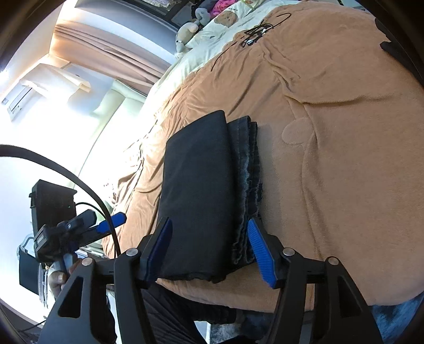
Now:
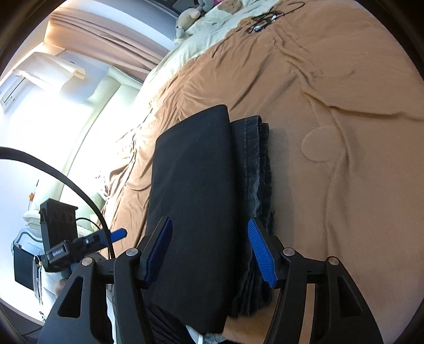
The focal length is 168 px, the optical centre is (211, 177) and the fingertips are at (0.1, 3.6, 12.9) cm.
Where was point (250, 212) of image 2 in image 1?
[243, 189]
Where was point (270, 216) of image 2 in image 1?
[259, 186]
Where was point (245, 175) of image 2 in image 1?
[238, 158]
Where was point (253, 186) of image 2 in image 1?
[244, 164]
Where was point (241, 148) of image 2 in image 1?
[235, 139]
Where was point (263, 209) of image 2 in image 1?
[253, 181]
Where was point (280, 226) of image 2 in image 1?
[267, 195]
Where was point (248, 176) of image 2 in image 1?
[240, 159]
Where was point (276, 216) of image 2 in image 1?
[264, 188]
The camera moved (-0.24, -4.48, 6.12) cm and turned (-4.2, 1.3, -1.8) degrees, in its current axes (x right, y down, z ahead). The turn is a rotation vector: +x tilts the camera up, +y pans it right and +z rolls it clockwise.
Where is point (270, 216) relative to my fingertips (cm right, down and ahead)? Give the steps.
In image 1: (259, 186)
Lens distortion: small
Without the rotation = (259, 186) rotated by (4.2, -1.3, 1.8) degrees = (255, 175)
Parallax in y = 175 - 216 = -41 px
Pixels from centre = 175 - 177 = -2 px
Depth = (focal length * move down - pixels from centre * move ahead) / parallax = (168 * (-4.48) - (-2) * 6.12) / (-41) = (-752.64 - (-12.24)) / (-41) = -740.4 / (-41) = 18.1 cm
Right of the camera ~ 6.7 cm
Down from the camera ~ 4.5 cm
Offset = (right, down, depth) - fingertips = (6.7, 4.5, 18.1) - (0.1, 3.6, 12.9) = (6.6, 0.9, 5.2) cm
Between the fingers? no
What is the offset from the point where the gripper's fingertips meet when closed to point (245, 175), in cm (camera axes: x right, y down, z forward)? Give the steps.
In image 1: (238, 158)
Lens distortion: small
Without the rotation = (238, 158) rotated by (4.2, -1.3, 1.8) degrees = (235, 146)
Parallax in y = 146 - 175 = -29 px
Pixels from centre = 146 - 177 = -31 px
Depth = (focal length * move down - pixels from centre * move ahead) / parallax = (168 * (-4.48) - (-31) * 6.12) / (-29) = (-752.64 - (-189.72)) / (-29) = -562.92 / (-29) = 19.4 cm
Right of the camera = (x - centre x) * depth / focal length = (245 - 211) * 19.4 / 168 = 3.9 cm
Down from the camera = (y - centre y) * depth / focal length = (175 - 177) * 19.4 / 168 = -0.2 cm
Offset = (right, down, depth) - fingertips = (3.9, -0.2, 19.4) - (0.1, 3.6, 12.9) = (3.8, -3.8, 6.5) cm
Between the fingers? no
